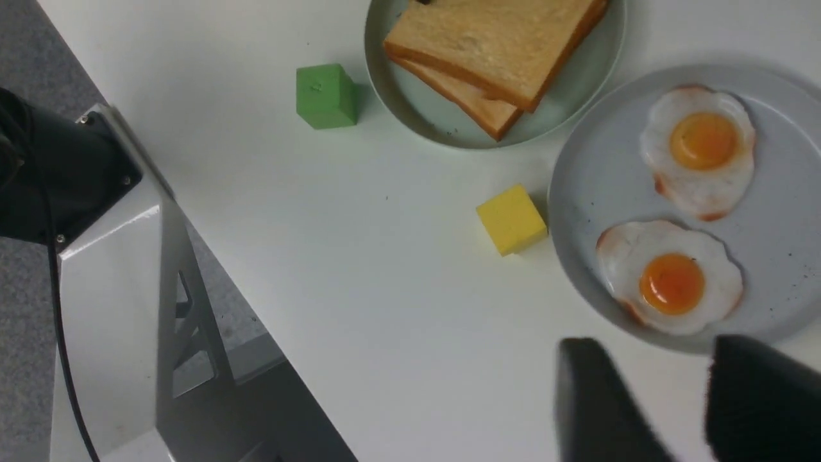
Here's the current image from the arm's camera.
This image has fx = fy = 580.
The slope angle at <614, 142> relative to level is 6°.
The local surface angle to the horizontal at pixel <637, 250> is 3°.
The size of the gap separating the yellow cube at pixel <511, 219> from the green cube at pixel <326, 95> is 12.5 cm.
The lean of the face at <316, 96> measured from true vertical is 87°.
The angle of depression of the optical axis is 72°.
